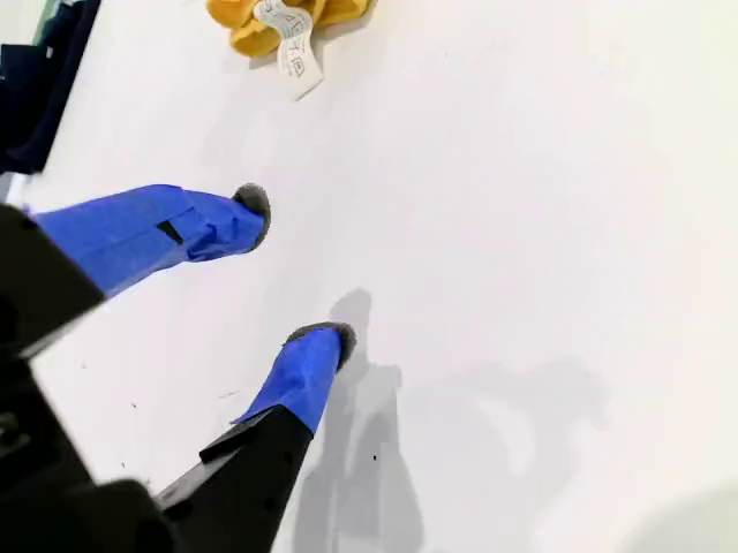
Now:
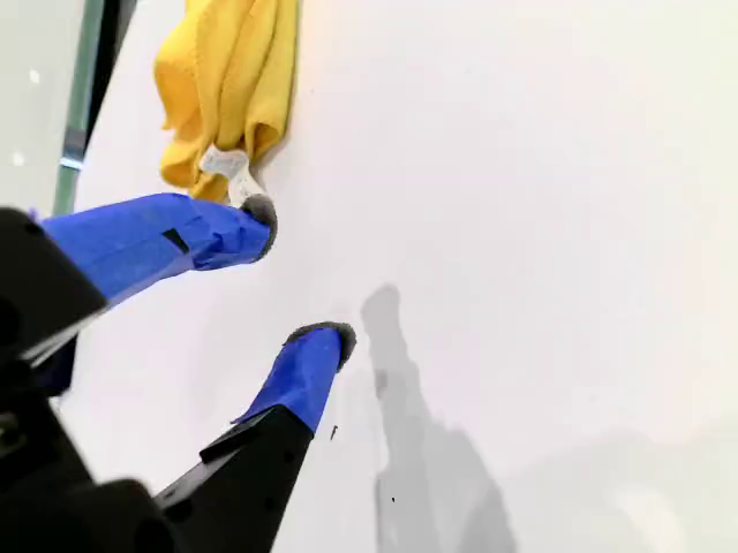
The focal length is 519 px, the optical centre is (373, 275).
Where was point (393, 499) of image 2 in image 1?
[378, 454]
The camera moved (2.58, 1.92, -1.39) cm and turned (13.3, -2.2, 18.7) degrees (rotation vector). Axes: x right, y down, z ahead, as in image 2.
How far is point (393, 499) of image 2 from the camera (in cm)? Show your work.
Match in image 1: (378, 454)
Lens distortion: small
Corrected for the turn = (378, 454) rotated by (-13.3, 2.2, -18.7) degrees = (485, 586)
Shift in x = 485 − 393 = 92 px
Pixels from centre = 485 − 373 = 112 px
Depth = (focal length × move right − pixels from centre × move ahead) / shift = (519 × 2.58 − 112 × (-1.39)) / 92 = (1339.02 − (-155.68)) / 92 = 1494.7 / 92 = 16.2 cm
